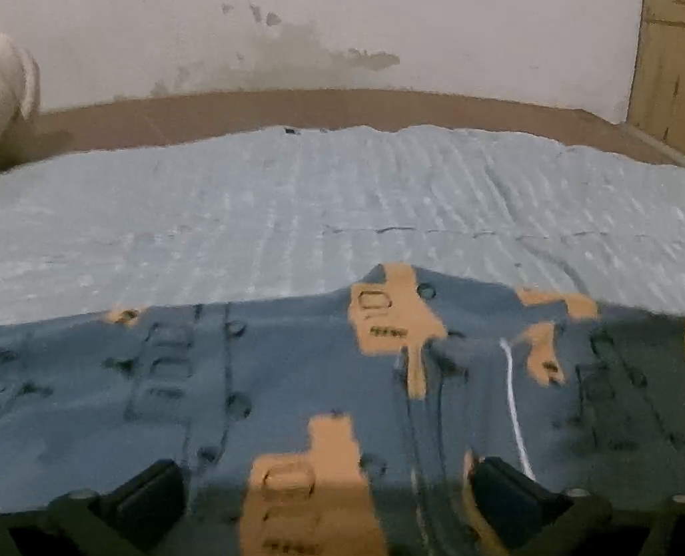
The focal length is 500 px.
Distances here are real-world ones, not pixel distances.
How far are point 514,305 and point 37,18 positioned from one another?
5.022 feet

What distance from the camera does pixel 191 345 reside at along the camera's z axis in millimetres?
193

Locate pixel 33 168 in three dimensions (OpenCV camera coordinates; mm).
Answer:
(-374, -147, 514)

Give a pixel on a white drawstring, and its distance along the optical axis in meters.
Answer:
[511, 397], 0.178 meters

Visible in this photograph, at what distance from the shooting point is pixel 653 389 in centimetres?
18.0

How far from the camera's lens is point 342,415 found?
0.559 feet

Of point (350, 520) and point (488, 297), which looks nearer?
point (350, 520)

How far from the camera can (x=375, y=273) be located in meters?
0.254

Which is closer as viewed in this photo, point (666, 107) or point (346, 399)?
point (346, 399)

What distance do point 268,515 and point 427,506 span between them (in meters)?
0.048

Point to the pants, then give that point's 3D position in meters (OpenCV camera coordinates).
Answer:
[259,381], at (-0.032, 0.039, 0.185)

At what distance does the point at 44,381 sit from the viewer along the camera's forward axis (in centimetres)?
16.6

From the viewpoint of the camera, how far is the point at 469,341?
207 mm

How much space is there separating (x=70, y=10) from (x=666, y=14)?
1.639 meters

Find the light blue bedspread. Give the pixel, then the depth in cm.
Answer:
[326,202], 38.1 cm

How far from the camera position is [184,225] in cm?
34.6

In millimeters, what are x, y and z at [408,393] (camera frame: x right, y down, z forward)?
(25, 43, 181)

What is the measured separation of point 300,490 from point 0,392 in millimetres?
126

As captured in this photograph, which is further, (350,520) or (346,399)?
(346,399)

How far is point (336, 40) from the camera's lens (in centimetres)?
122.0
